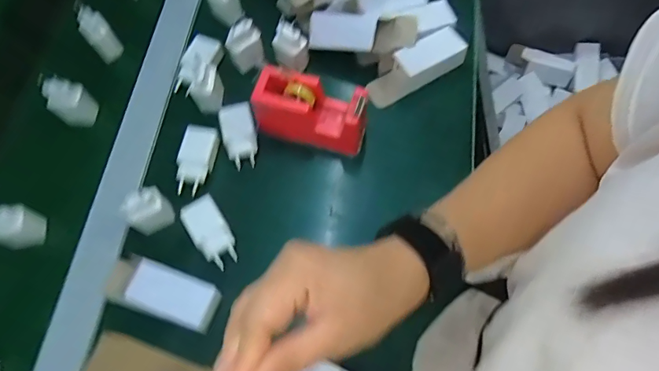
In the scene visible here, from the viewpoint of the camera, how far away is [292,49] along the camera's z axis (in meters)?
0.557

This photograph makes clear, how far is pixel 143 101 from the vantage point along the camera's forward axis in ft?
1.954

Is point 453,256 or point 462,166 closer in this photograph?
point 453,256

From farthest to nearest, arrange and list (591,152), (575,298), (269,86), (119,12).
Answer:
(119,12)
(269,86)
(591,152)
(575,298)

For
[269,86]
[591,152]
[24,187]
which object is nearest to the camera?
[591,152]

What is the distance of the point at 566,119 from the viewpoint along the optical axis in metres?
0.311

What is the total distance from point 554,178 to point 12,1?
2.771ft

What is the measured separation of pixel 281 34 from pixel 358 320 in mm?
426

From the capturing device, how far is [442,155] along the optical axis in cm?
55.9

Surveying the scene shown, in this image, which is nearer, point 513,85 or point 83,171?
point 83,171

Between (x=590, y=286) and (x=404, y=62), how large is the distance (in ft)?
1.439

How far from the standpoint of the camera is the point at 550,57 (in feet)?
3.002

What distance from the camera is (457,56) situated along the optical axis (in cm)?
56.0

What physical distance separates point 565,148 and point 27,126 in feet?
1.991

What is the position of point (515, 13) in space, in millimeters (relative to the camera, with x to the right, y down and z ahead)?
(383, -354, 909)

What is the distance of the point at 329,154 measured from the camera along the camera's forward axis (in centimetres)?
54.9

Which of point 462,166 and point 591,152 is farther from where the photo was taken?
point 462,166

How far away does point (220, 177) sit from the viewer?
1.757ft

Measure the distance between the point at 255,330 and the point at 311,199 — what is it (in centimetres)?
32.0

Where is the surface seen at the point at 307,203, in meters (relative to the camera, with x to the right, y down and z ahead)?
(-0.027, 0.021, 0.536)

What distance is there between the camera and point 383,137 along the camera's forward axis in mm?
556

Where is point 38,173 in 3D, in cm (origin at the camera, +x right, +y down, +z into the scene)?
(-37.2, -1.6, 56.4)

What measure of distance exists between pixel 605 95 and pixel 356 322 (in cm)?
22.7
